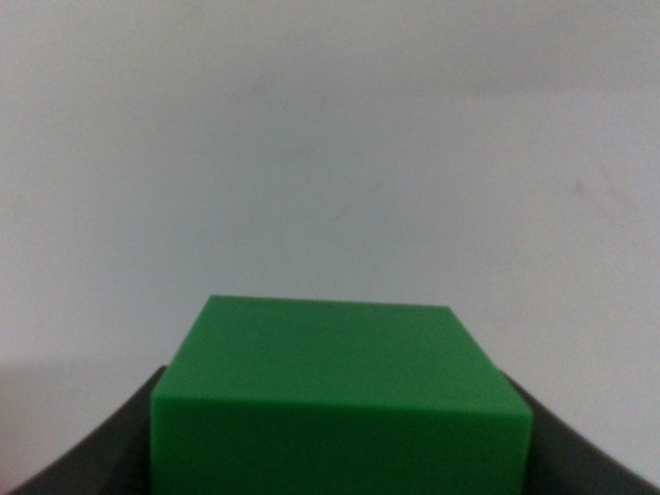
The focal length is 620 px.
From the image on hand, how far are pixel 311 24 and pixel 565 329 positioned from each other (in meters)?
0.16

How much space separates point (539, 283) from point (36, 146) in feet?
0.68

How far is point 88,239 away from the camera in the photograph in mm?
240

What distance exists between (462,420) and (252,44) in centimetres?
19.5

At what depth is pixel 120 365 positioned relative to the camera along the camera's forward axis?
24.0 centimetres

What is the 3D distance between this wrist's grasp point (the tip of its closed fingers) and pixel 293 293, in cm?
13.1

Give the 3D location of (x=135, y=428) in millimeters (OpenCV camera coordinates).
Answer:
(-29, 27, 90)

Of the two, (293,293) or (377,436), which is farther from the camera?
(293,293)

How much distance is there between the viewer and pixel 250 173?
0.25m

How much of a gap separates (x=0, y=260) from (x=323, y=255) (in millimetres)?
128

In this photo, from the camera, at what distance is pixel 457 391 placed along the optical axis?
97mm

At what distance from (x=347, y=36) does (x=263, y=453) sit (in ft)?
0.66

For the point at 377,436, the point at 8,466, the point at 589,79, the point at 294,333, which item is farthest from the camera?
the point at 589,79

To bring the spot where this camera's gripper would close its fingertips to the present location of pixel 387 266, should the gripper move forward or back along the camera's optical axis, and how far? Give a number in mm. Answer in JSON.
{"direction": "forward", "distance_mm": 134}

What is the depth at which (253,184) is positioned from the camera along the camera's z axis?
24.7 centimetres

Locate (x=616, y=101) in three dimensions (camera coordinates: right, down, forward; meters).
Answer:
(0.115, -0.059, 0.263)

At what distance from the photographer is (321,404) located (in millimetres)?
89

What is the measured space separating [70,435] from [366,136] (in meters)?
0.17

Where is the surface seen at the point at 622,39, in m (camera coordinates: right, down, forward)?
(0.118, -0.084, 0.263)

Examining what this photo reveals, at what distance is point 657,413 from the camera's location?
264 mm

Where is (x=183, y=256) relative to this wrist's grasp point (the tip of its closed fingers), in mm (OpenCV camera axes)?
(-56, -29, 125)

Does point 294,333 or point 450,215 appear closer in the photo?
point 294,333

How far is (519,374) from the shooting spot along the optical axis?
25.7 cm

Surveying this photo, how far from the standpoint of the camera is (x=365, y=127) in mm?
252

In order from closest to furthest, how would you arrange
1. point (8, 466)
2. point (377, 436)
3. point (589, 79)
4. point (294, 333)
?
point (377, 436)
point (294, 333)
point (8, 466)
point (589, 79)

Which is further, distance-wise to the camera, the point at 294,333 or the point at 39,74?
the point at 39,74

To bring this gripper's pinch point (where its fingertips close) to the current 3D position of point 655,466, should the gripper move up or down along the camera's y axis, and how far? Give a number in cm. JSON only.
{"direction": "down", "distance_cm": 5.7}
